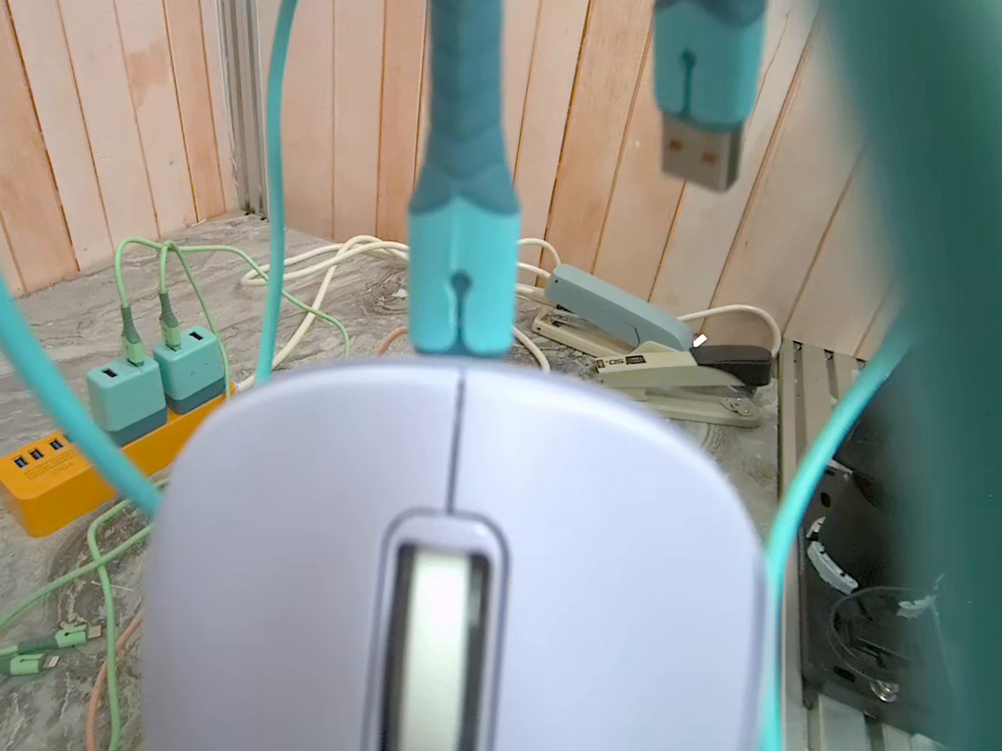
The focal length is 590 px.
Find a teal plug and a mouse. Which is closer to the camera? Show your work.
Teal plug: pixel (709, 10), depth ~ 8.1 cm
Mouse: pixel (457, 629), depth ~ 5.8 cm
Comparison: 5.8 < 8.1
Closer to the camera: mouse
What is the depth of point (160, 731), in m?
0.063
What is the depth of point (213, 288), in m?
0.627
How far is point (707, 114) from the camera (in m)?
0.090
